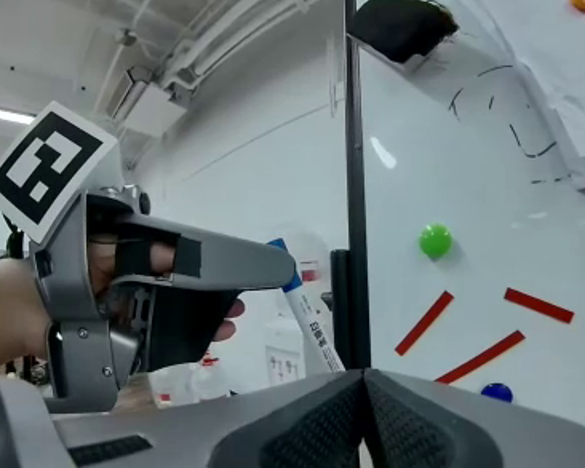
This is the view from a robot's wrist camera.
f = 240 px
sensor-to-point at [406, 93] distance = 22.4 cm
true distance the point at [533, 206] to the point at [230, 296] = 24.8 cm
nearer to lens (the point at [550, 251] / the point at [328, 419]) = the point at [328, 419]
